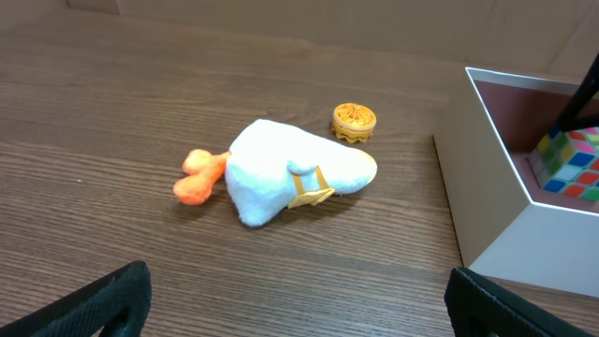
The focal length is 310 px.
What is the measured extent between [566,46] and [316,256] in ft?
1.933

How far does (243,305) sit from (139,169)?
0.581 ft

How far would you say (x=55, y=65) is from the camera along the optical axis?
43.3 centimetres

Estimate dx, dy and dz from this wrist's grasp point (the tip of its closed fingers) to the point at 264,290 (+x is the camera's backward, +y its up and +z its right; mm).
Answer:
(-131, -57, -26)

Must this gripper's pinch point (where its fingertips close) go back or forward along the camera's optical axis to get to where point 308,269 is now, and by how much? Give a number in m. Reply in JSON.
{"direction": "forward", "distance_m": 0.147}

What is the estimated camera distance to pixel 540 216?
18.5 cm

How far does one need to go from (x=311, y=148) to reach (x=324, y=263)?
94 mm

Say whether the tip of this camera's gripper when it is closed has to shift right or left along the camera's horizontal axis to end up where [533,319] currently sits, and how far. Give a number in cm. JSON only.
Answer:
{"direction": "right", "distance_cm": 4.9}

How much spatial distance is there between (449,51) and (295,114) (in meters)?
0.348

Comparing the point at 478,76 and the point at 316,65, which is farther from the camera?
the point at 316,65

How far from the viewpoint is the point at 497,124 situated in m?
0.348

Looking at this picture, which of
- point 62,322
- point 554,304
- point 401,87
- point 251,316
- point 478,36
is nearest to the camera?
point 62,322

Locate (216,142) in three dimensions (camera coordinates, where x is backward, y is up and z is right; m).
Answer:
(-0.342, 0.030, -0.095)

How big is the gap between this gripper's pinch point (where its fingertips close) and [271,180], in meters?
0.142

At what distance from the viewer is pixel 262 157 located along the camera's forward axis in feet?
0.770

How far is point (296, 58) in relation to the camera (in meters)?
0.508

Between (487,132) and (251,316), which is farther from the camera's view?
(487,132)

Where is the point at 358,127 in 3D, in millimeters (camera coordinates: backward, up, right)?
(-348, 48, 66)

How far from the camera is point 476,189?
249mm

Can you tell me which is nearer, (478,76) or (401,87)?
(478,76)

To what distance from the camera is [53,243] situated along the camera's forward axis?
0.239 metres

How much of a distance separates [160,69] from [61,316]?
455mm

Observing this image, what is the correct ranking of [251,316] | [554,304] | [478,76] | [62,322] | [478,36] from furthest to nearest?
[478,36] → [478,76] → [554,304] → [251,316] → [62,322]

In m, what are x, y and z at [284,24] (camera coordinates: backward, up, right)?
(-0.553, 0.264, -0.031)

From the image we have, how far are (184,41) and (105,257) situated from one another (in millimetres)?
411

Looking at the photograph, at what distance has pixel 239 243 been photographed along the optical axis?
9.96 inches

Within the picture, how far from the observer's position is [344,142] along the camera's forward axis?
0.358m
